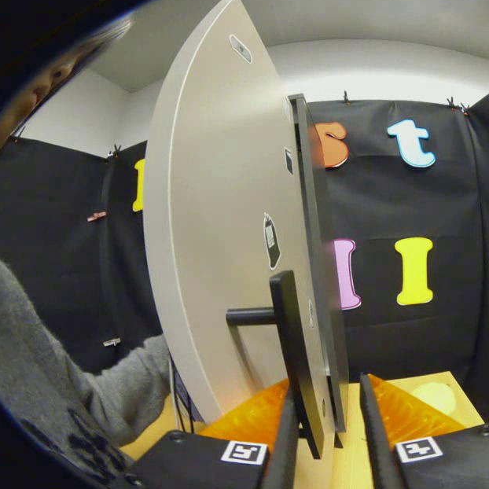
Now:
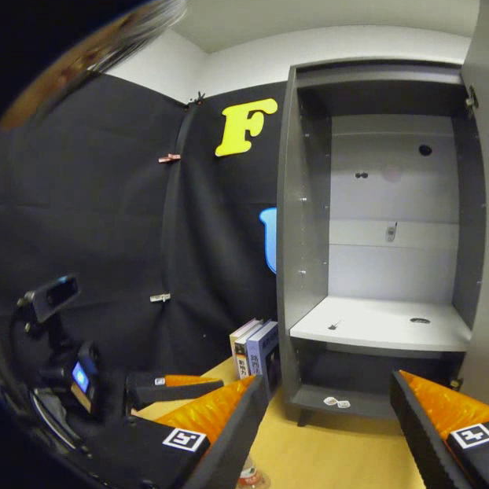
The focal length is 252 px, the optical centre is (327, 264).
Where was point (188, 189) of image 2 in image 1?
[116, 244]
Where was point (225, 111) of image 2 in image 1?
[136, 165]
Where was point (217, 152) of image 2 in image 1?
[134, 207]
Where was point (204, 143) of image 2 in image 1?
[123, 199]
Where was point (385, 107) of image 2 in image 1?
hidden
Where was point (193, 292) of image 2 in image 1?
[137, 335]
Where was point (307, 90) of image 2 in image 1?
hidden
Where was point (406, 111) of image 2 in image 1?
hidden
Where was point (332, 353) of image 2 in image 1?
hidden
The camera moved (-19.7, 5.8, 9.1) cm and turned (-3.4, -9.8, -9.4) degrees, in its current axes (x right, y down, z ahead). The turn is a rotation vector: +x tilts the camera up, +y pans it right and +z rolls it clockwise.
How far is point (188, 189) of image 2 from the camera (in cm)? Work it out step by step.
Match in image 1: (116, 244)
Lens distortion: too large to triangulate
Depth ≈ 93.6 cm
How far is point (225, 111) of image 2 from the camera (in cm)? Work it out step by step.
Match in image 1: (136, 165)
Lens distortion: too large to triangulate
Depth ≈ 88.5 cm
